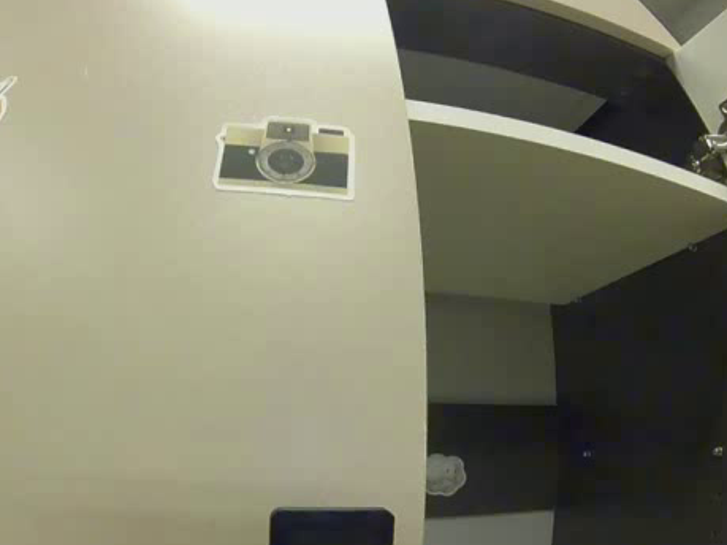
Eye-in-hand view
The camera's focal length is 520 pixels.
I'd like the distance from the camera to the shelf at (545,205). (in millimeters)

324 mm

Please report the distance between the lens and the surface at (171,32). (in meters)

0.216 m

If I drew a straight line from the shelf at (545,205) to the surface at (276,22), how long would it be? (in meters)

0.206 m

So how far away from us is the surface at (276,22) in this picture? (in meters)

0.231 m

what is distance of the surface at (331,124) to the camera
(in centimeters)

20.4 cm

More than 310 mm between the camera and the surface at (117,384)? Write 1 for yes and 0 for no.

0

